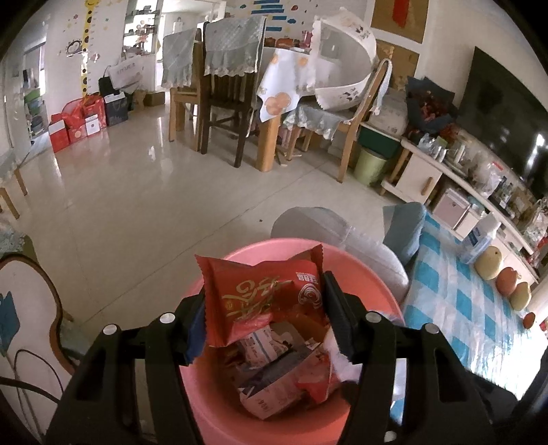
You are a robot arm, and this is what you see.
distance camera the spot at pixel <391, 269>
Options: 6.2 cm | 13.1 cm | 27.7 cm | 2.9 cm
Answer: 27.7 cm
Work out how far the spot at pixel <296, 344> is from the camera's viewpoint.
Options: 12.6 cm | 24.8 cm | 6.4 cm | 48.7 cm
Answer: 24.8 cm
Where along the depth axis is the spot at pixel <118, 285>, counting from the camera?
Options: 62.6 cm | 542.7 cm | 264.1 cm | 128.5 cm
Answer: 62.6 cm
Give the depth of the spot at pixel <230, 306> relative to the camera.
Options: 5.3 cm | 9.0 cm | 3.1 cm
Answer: 9.0 cm
